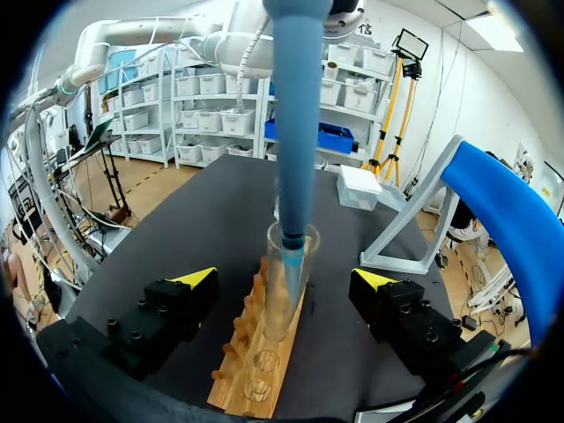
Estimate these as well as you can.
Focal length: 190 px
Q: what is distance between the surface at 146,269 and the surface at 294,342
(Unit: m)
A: 0.267 m.
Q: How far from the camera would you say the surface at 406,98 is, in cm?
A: 158.6 cm.
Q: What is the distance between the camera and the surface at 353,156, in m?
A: 1.703 m.
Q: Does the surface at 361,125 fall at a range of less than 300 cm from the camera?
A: Yep.
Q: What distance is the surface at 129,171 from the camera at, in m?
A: 2.053 m.
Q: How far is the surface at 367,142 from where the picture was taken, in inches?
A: 80.1 in.
